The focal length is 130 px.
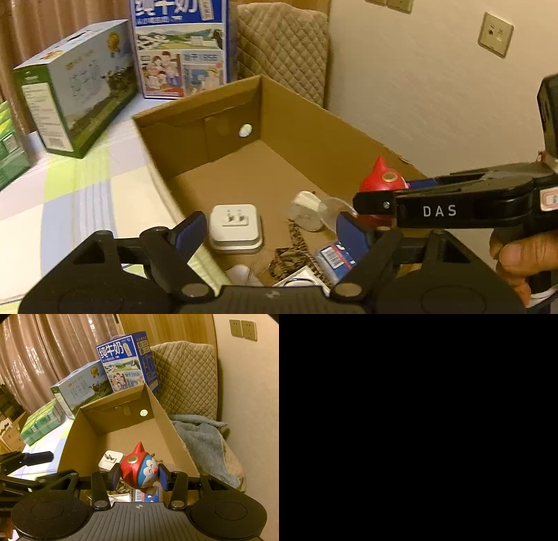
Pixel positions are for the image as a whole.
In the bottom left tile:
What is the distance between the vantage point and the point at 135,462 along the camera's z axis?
120 mm

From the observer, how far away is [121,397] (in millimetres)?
363

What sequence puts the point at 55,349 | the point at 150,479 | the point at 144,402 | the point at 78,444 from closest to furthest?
the point at 150,479, the point at 78,444, the point at 144,402, the point at 55,349

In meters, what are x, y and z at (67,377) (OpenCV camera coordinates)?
(-0.330, -0.261, 0.488)

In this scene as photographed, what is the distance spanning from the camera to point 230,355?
18.21 inches

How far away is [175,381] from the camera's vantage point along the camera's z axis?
1.983ft

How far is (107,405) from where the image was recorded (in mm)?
371

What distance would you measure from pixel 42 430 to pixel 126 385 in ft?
1.658

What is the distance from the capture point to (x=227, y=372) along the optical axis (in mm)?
556

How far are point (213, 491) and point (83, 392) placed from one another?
615 millimetres

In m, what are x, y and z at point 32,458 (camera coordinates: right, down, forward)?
(-0.168, 0.037, 0.151)

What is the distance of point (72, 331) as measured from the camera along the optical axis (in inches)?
37.31

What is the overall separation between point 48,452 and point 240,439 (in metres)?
0.878

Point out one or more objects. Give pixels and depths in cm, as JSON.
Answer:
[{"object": "green pack", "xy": [42, 422], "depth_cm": 54.0}, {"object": "quilted chair", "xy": [188, 378], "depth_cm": 60.0}, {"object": "grey blanket", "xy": [204, 443], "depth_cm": 59.0}]

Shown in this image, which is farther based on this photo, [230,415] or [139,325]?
[230,415]

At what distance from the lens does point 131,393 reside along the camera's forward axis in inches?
14.18

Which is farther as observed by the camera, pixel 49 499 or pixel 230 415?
pixel 230 415

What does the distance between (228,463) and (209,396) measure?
0.381m
